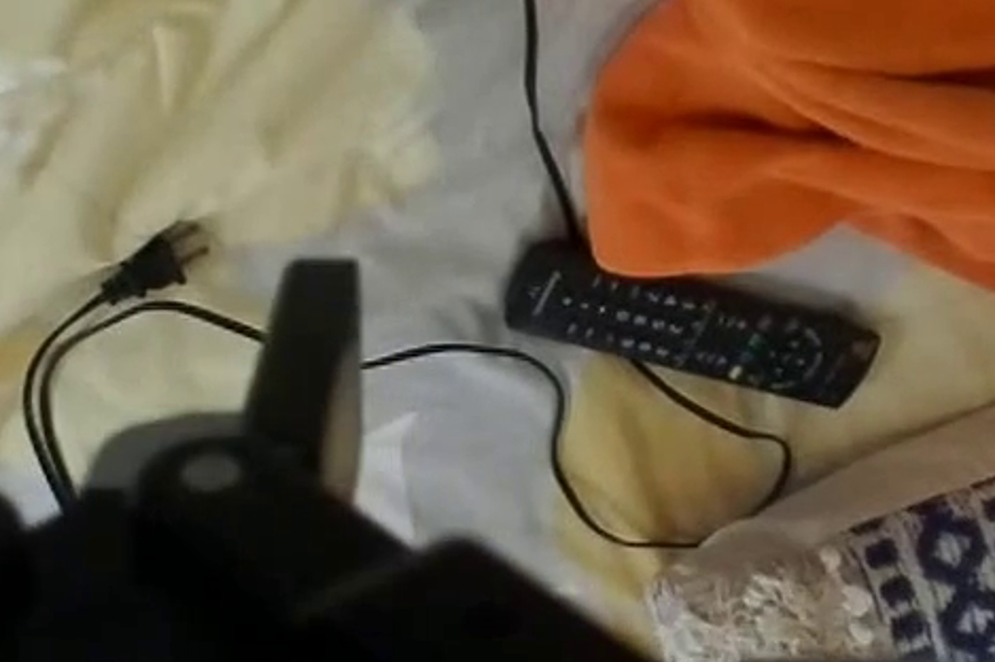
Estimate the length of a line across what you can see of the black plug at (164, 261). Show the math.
Real size ≈ 5.4 cm
Opposite edges: (100, 302), (203, 238)
Size in the image = √((203 - 100)² + (302 - 238)²) = 121 px
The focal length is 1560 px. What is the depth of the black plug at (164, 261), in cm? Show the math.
Depth = focal length × real size / size in the image = 1560 × 5.4 / 121 = 69.6 cm
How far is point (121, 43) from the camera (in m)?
0.659
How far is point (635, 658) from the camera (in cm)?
8.9
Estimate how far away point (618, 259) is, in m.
0.744
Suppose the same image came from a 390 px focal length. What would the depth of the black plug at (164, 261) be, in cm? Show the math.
Depth = focal length × real size / size in the image = 390 × 5.4 / 121 = 17.4 cm
